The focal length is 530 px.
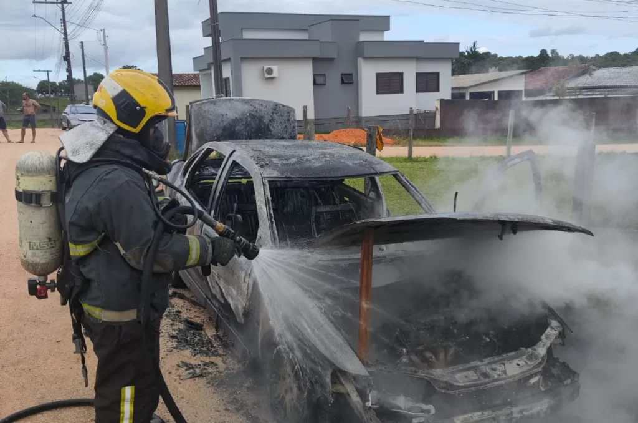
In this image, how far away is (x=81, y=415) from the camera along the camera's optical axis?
3.31m

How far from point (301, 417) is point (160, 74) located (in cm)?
1017

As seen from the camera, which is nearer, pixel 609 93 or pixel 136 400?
pixel 136 400

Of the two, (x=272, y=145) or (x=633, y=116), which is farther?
(x=633, y=116)

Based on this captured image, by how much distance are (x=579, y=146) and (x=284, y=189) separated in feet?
11.7

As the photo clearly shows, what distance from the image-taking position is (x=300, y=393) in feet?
9.21

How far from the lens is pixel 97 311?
8.21ft

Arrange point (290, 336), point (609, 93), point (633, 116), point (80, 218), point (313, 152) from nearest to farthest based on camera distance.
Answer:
point (80, 218) → point (290, 336) → point (313, 152) → point (633, 116) → point (609, 93)

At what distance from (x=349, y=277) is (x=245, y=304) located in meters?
0.70

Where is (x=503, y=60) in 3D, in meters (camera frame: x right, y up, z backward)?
(8.75, 7.13, -25.14)

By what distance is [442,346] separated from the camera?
3.08 meters

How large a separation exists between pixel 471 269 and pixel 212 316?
2.07 m

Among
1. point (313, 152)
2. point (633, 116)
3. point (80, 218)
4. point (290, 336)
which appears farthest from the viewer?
point (633, 116)

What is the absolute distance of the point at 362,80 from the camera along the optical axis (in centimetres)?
2883

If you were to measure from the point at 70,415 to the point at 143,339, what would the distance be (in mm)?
1235

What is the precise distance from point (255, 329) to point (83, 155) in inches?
58.0

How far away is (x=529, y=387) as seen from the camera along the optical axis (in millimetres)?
2811

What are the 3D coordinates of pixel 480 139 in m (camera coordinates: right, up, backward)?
(5.75, 2.57, -18.94)

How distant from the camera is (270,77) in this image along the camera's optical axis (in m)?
26.0

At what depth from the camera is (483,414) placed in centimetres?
262

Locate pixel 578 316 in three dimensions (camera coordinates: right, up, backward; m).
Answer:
(2.29, -0.93, -4.69)

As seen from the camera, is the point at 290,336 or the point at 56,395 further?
the point at 56,395

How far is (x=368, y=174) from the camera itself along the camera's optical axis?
13.3 ft
